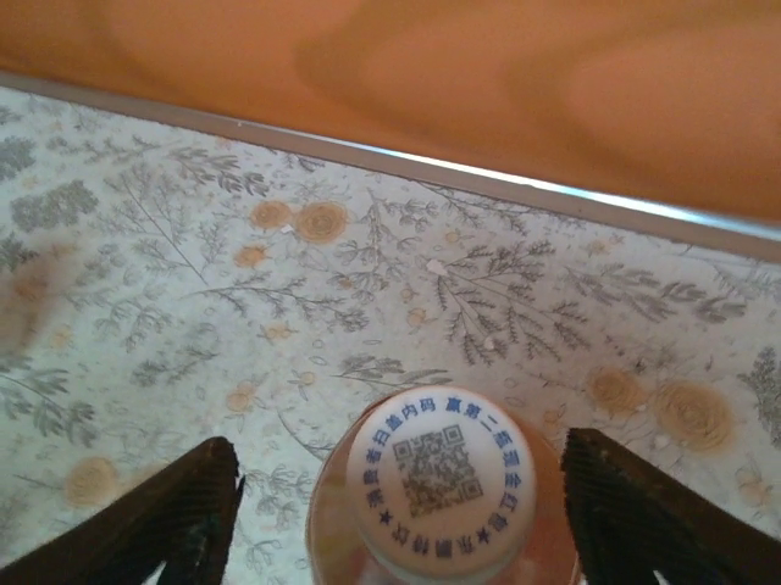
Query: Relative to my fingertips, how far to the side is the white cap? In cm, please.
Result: Right by 0.6 centimeters
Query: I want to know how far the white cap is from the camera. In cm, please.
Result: Approximately 7.1 centimeters
